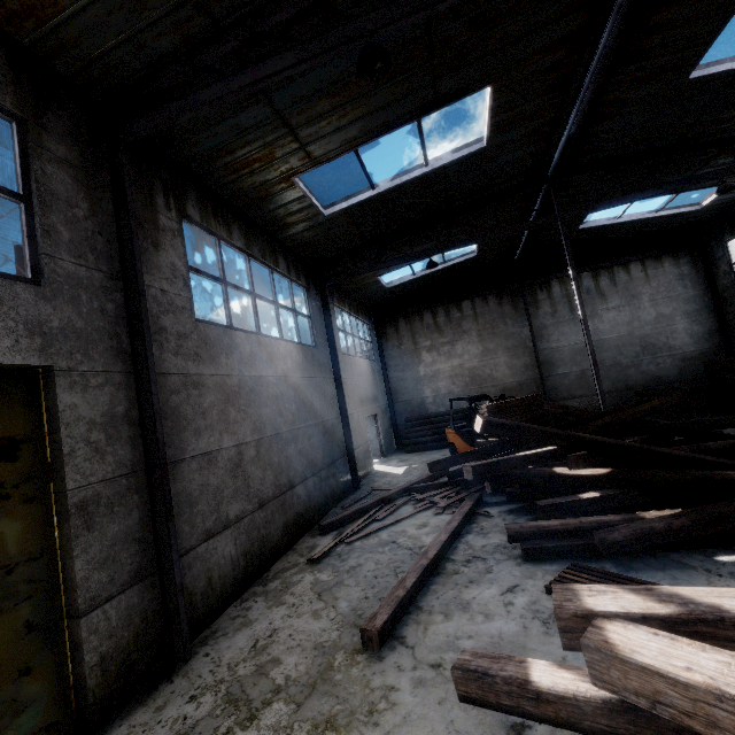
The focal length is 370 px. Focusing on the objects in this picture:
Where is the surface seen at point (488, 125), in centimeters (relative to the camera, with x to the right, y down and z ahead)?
(273, -545, 828)

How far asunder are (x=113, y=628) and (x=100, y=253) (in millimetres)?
4625

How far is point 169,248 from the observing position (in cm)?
623

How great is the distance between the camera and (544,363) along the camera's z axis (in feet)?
61.0

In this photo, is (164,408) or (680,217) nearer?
(164,408)

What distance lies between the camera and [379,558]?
6.78 m

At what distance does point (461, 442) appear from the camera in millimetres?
14211

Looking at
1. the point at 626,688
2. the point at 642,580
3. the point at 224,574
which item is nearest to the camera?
the point at 626,688

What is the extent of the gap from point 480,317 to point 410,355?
13.8 ft

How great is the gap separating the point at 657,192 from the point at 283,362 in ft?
38.0

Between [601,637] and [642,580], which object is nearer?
[601,637]

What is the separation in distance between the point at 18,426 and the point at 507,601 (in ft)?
20.0

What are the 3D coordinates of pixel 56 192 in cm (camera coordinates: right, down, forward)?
(-383, -216, 453)

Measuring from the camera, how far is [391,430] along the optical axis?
65.1ft

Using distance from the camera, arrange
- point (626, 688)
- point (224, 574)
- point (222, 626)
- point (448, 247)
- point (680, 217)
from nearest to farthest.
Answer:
point (626, 688) → point (222, 626) → point (224, 574) → point (448, 247) → point (680, 217)

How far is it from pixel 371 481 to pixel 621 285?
1537cm

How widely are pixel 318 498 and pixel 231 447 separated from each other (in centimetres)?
387

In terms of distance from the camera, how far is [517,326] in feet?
62.3

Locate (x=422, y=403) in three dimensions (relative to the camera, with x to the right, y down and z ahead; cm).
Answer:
(298, 198, 2011)

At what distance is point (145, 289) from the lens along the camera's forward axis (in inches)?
206

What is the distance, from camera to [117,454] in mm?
4633

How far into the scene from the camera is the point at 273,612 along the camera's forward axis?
557cm

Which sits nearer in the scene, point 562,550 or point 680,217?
point 562,550
